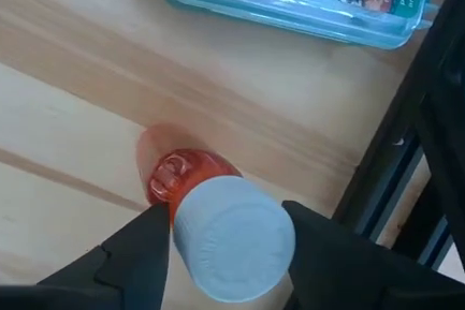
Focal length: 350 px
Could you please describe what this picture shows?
A dark gripper is around a reddish-orange bottle with a white cap above a light wooden surface, with a clear bluish plastic container near the top edge.
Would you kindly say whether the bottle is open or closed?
Closed
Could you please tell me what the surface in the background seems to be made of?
Light-coloured wood
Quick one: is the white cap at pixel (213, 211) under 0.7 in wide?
no
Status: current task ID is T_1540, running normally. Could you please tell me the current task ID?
The current task ID is T_1540.
